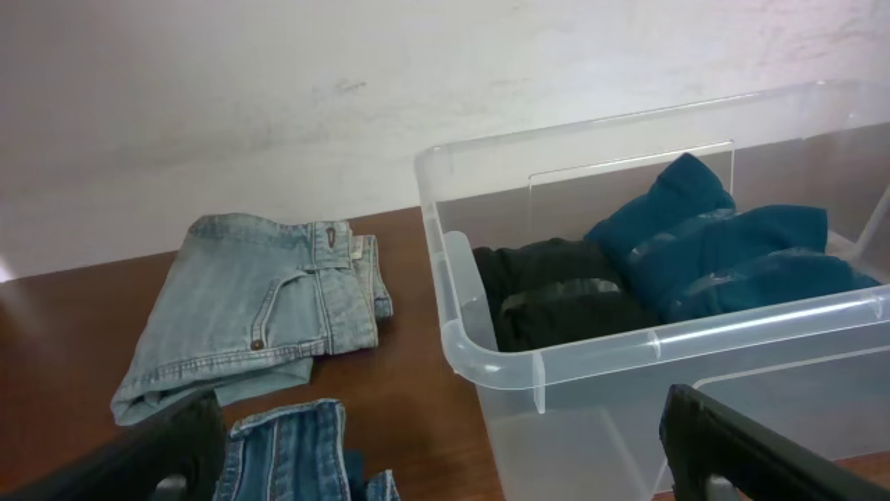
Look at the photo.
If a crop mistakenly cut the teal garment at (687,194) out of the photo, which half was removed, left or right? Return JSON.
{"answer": "right"}

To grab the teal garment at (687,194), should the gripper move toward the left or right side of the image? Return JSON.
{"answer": "right"}

